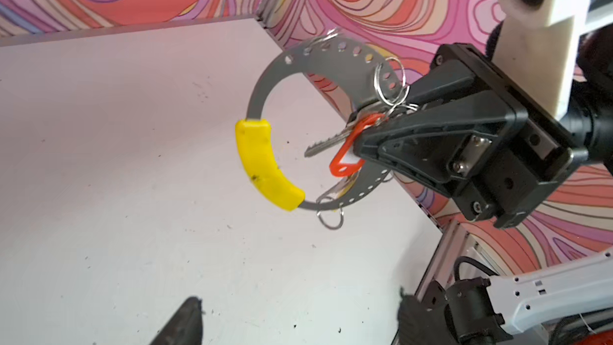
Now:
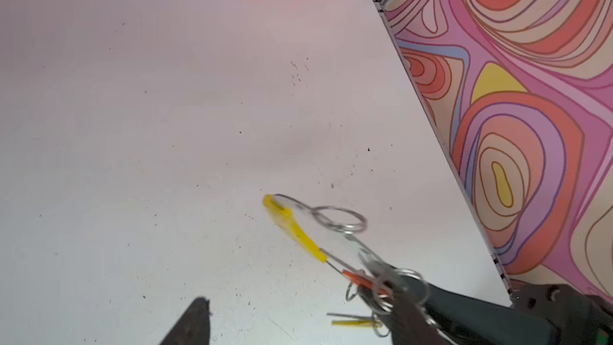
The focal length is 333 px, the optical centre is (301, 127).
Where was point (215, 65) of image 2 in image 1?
[117, 100]
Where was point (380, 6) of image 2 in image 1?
[264, 23]
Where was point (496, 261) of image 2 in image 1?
[420, 206]
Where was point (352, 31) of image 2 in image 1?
[244, 47]
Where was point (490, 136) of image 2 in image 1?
hidden
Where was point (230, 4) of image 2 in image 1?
[117, 43]
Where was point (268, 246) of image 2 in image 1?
[217, 252]
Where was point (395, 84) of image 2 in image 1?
[295, 84]
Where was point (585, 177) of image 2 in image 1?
hidden
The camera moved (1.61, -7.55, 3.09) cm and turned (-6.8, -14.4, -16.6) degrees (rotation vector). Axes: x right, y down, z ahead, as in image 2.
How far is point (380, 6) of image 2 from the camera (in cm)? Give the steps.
In image 1: (264, 23)
Lens distortion: small, but non-square pixels can throw off triangulation
Estimated depth ~ 89.8 cm
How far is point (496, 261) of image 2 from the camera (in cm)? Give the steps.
In image 1: (420, 206)
Lens distortion: small, but non-square pixels can throw off triangulation
Estimated depth ~ 71.5 cm
